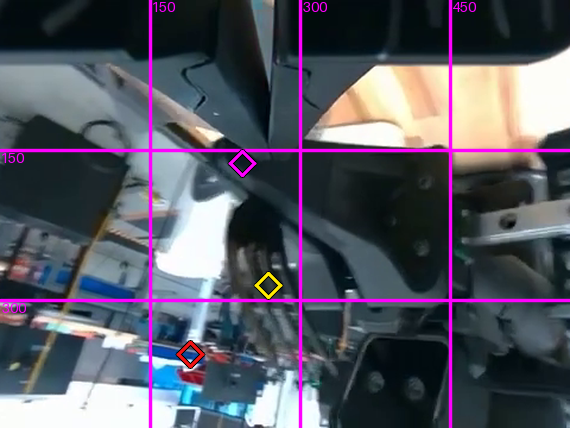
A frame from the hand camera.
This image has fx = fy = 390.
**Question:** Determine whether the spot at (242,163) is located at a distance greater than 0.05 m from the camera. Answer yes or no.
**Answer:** yes

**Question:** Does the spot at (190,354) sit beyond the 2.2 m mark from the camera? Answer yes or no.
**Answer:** yes

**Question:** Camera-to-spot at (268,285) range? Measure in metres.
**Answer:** 0.12 m

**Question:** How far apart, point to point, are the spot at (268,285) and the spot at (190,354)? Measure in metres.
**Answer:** 5.33 m

